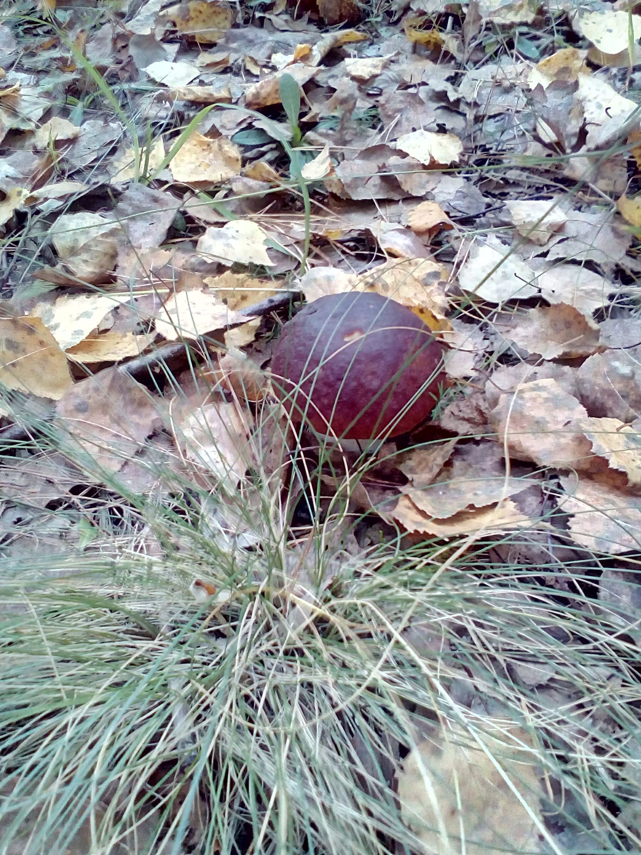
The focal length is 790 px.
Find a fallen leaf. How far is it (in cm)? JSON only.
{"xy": [460, 520], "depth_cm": 32.3}
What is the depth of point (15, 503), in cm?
36.5
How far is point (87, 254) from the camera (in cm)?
46.5
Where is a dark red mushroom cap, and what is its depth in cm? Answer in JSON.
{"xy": [357, 366], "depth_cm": 33.5}
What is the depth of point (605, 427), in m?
0.343
